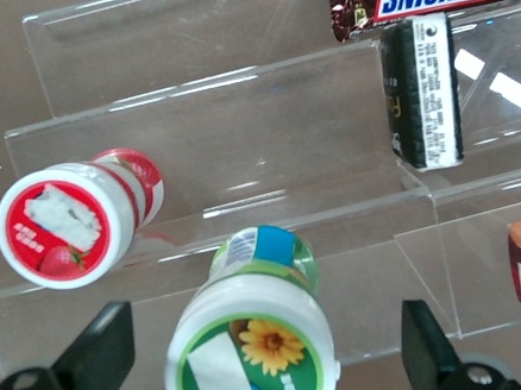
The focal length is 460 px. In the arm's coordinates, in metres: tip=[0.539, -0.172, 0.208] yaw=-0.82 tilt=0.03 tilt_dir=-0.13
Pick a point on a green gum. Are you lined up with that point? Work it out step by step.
Green gum: pixel (250, 360)
Where the gripper would land: (269, 305)
Offset right in the image ~ -0.005 m
Offset up in the image ~ -0.010 m
Image right, in the arm's axes = (cos(yaw), sin(yaw)) = (cos(-0.82), sin(-0.82)) = (0.682, -0.731)
Image up, in the arm's axes = (-sin(yaw), cos(yaw)) = (0.731, 0.682)
Move = offset right * image right + offset up * image up = -0.005 * (0.682, -0.731) + (-0.010) * (0.731, 0.682) = (-0.011, -0.003) m
New position = tip + move = (0.539, -0.172) + (-0.011, -0.003) = (0.528, -0.175) m
Distance to move = sqrt((-0.011)**2 + (-0.003)**2) = 0.011 m
Lined up (within 0.02 m)? 0.011 < 0.02, so yes
